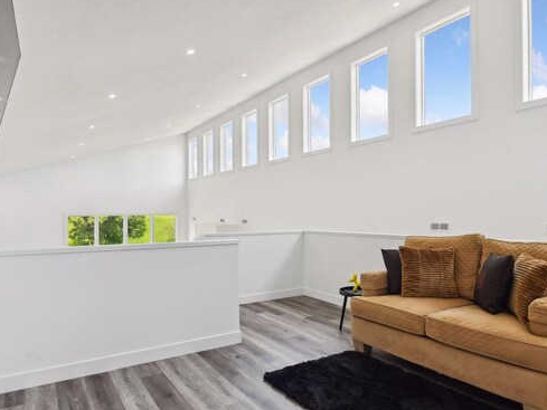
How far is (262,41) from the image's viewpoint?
192 inches

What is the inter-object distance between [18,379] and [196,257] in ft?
4.84

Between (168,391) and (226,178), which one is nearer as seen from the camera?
(168,391)

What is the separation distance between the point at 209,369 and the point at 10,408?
1268mm

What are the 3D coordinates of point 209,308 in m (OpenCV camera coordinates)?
(-0.55, 0.90, 3.46)

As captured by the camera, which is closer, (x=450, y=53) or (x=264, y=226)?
(x=450, y=53)

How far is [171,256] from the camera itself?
3.28 m

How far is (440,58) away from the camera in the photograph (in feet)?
15.5

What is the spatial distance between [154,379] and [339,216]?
12.3 feet

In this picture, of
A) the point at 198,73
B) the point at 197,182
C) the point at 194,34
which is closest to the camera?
the point at 194,34

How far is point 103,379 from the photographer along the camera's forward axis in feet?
9.34

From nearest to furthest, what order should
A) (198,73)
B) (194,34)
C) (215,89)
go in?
(194,34) < (198,73) < (215,89)

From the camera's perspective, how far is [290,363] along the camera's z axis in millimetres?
3109

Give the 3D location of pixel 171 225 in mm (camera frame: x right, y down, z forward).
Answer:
(-3084, 614, 12173)

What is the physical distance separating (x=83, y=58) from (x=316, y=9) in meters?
2.38

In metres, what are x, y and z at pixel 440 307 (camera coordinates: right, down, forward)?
(1.21, 0.75, 2.91)

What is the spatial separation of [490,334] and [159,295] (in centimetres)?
236

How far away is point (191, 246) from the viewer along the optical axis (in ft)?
11.1

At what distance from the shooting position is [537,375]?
2.17 meters

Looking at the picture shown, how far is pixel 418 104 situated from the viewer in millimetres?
4858

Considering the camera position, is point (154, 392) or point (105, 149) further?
point (105, 149)

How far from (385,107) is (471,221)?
198 centimetres

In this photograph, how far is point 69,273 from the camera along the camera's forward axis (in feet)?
9.42
